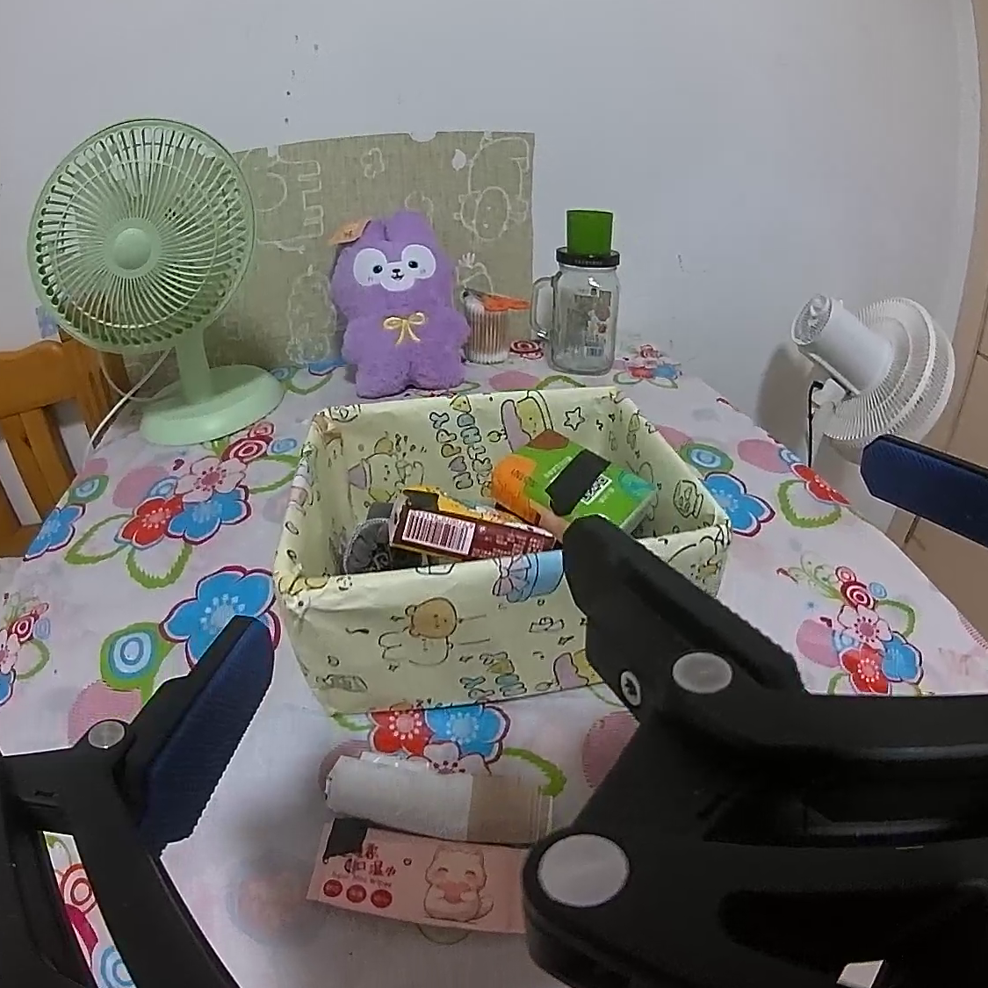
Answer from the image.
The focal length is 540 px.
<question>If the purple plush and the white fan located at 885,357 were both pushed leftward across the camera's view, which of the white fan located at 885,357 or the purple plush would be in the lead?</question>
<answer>the purple plush</answer>
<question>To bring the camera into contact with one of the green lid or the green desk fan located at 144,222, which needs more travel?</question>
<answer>the green lid</answer>
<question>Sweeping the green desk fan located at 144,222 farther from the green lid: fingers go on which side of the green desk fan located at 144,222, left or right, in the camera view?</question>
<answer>right</answer>
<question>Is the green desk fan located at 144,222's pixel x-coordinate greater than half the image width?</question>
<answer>no</answer>
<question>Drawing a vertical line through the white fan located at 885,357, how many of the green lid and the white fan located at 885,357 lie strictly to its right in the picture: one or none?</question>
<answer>none</answer>
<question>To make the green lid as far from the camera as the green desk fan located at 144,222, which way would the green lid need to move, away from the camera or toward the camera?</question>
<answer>toward the camera</answer>
